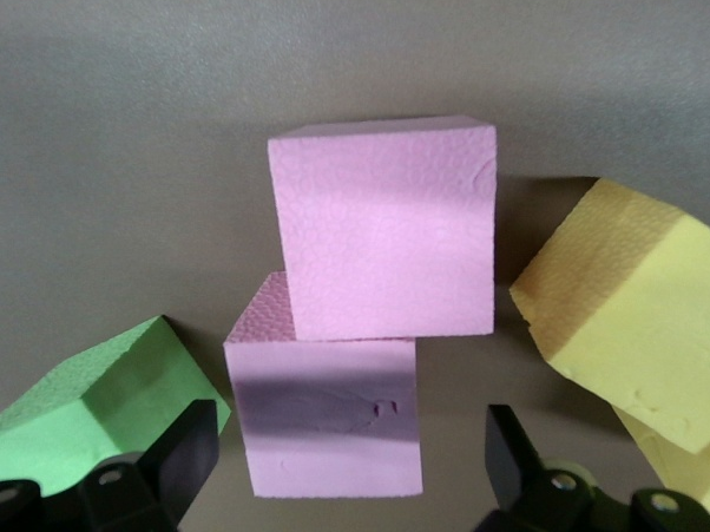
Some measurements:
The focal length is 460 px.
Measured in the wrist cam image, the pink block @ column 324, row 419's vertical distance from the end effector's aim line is 9mm up.
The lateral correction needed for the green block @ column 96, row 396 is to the left.
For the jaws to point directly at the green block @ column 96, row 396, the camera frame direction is up.
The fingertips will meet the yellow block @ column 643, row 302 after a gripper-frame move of 87mm to the right, 51mm up and 27mm back.
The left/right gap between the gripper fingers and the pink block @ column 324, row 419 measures 8mm to the left.
